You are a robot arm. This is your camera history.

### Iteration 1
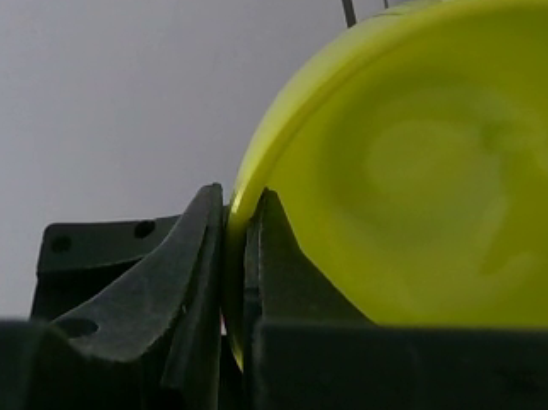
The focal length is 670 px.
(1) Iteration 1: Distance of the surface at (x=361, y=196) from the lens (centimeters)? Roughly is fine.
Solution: 18 cm
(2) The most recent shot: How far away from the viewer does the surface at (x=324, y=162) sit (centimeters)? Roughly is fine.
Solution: 17 cm

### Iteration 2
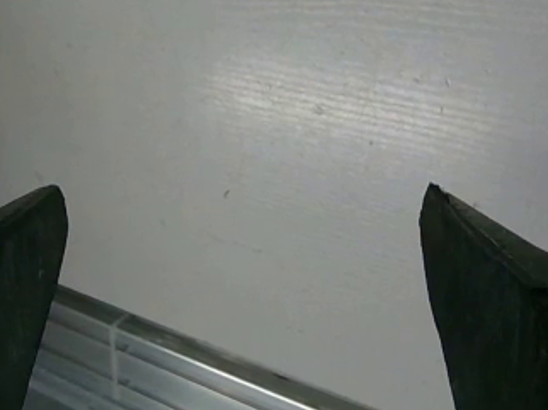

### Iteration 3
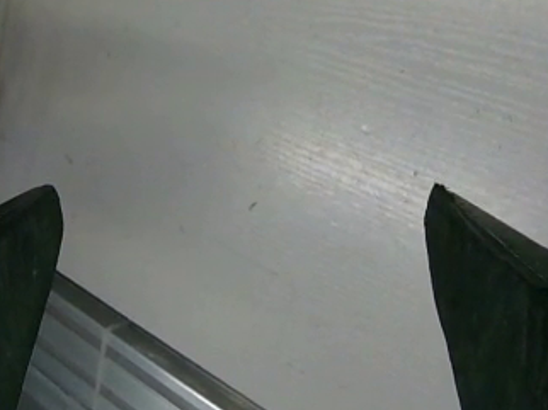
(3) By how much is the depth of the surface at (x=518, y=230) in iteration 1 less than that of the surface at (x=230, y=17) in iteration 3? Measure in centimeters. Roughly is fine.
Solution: 19 cm
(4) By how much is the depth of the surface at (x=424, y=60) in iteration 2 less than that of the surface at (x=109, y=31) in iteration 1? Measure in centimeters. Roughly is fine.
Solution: 37 cm
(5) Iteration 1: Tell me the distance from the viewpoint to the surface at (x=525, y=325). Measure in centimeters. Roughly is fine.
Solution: 19 cm
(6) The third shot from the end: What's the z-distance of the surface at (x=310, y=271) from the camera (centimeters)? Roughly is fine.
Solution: 10 cm
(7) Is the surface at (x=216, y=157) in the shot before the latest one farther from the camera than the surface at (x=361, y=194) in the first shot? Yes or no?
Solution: Yes
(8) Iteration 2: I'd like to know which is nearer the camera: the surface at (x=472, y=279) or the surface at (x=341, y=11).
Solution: The surface at (x=472, y=279)
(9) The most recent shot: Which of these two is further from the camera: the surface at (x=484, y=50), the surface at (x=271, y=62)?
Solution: The surface at (x=271, y=62)
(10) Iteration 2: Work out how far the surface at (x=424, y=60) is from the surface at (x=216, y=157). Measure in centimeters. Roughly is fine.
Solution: 14 cm
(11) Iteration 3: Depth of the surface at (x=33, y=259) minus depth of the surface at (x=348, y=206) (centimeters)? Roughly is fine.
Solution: -21 cm
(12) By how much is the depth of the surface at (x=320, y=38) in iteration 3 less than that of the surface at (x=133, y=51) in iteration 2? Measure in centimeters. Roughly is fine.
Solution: 6 cm
